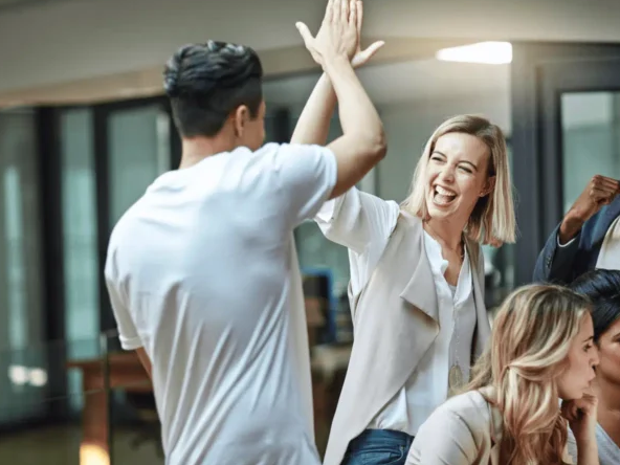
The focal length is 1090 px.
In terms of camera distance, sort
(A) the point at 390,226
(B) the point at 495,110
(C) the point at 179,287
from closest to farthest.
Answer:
1. (C) the point at 179,287
2. (A) the point at 390,226
3. (B) the point at 495,110

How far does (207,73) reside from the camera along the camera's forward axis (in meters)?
2.15

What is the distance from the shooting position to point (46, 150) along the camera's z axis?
4345mm

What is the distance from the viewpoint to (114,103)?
4.37 m

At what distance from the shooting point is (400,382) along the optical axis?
3041 mm

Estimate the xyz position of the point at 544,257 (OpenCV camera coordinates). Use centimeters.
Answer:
(80, 8, 369)

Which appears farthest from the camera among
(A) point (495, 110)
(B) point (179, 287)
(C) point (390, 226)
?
(A) point (495, 110)

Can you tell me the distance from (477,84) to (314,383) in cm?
146

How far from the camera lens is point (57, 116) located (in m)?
4.35

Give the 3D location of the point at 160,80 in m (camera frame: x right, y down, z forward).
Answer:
(-0.59, -0.61, 4.34)

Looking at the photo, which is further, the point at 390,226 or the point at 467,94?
the point at 467,94

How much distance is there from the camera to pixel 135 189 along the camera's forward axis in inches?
175

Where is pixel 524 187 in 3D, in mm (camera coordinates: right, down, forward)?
(753, -157, 3806)

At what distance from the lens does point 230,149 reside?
217 cm

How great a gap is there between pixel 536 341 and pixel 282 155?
0.89 metres

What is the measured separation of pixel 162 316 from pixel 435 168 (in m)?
1.31

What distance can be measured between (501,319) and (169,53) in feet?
7.21

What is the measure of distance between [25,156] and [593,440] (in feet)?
8.48

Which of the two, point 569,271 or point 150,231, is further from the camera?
point 569,271

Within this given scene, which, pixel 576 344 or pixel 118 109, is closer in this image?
pixel 576 344

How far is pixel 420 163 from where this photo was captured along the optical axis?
3266 mm

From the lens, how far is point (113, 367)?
14.6ft

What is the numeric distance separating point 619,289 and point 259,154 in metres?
1.63
